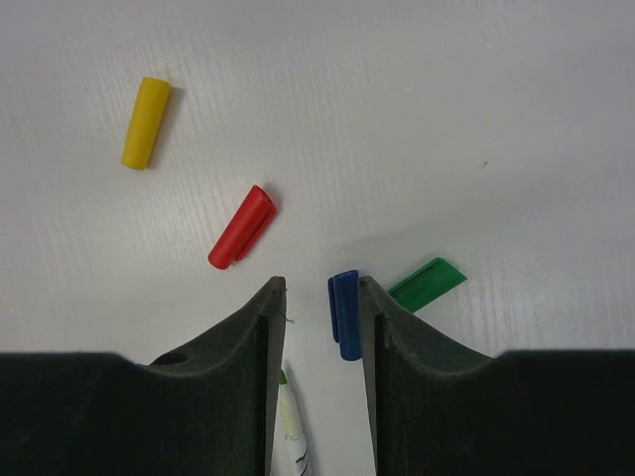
Query: When the yellow cap near (153, 94) and the white pen near (294, 435) are slid together sideways, which edge of the white pen near (294, 435) makes contact, left or right?
Result: Left.
Query: If someone said the yellow cap near (153, 94) is to the right of the red cap near (256, 210) in this photo, would they be right?
Result: No.
Query: For a loop over y counting up from 0 in top-left-origin pixel coordinates, which is reached first, the yellow cap near (153, 94) or the red cap near (256, 210)?
Result: The yellow cap.
